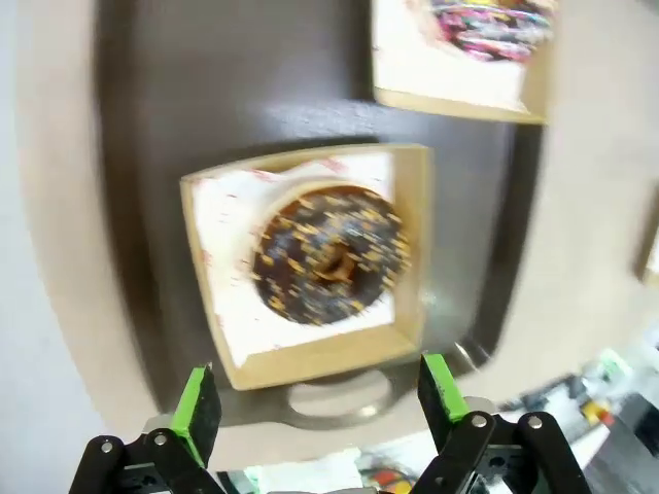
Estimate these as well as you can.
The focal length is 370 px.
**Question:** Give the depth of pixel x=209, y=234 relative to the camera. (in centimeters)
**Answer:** About 20.6 centimeters.

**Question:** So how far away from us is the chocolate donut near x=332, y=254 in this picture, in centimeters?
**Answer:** Close to 20.6 centimeters.

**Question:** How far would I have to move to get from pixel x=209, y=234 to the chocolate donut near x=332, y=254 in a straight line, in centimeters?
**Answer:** They're about 7.1 centimeters apart.

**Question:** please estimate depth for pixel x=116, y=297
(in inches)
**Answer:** Its depth is about 8.8 inches.

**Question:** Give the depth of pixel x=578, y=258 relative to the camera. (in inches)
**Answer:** It's roughly 12.9 inches from the lens.

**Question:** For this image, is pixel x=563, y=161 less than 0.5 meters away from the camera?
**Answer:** Yes.

